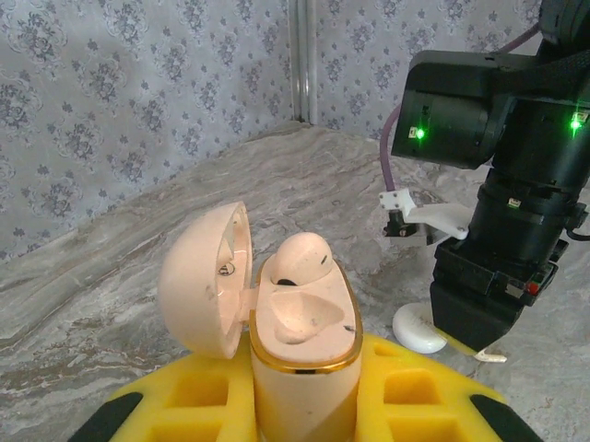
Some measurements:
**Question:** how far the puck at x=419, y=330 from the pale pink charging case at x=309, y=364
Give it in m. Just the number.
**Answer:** 0.284

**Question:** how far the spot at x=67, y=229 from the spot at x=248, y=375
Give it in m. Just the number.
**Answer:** 0.549

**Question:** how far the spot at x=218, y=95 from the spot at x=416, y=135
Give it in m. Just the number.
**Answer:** 0.513

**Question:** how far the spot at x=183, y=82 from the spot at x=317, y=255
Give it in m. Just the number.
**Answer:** 0.591

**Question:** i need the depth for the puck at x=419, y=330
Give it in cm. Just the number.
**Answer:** 31.5

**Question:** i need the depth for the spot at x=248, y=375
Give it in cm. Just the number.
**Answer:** 6.7

